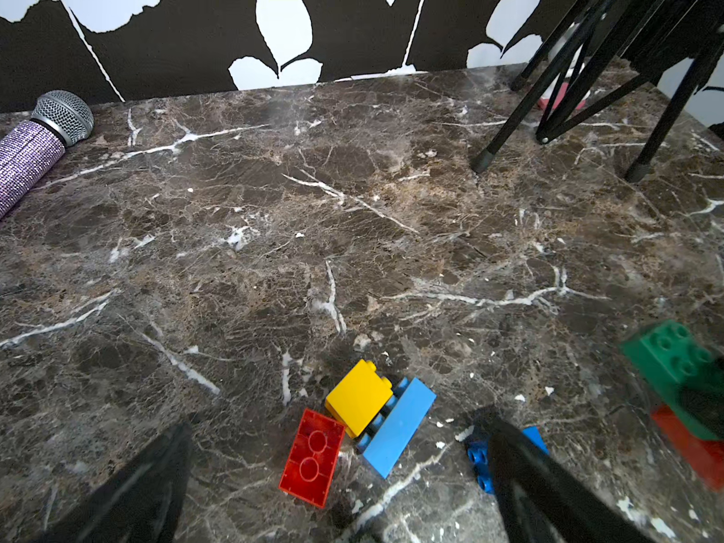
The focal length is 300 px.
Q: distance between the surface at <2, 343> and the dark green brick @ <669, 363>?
Roughly 19.4 inches.
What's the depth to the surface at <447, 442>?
Roughly 9.6 inches.
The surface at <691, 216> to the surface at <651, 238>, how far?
Roughly 3.0 inches.
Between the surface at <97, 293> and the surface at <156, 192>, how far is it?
Roughly 4.7 inches.
